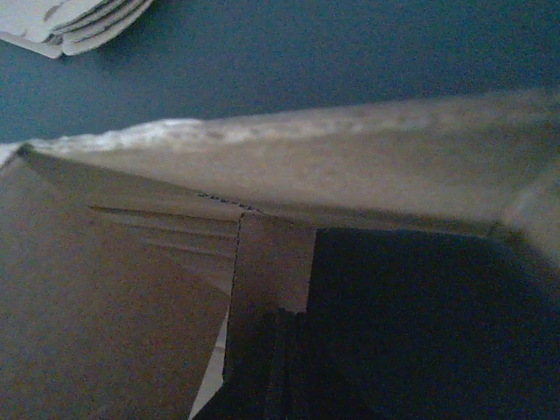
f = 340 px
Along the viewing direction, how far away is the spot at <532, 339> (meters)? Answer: 0.090
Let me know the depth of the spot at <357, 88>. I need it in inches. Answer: 4.9
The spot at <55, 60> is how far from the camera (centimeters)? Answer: 22.3
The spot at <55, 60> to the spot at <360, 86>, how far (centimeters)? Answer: 21.0
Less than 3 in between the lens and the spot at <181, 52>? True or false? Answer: false
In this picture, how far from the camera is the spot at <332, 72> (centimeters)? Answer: 12.9
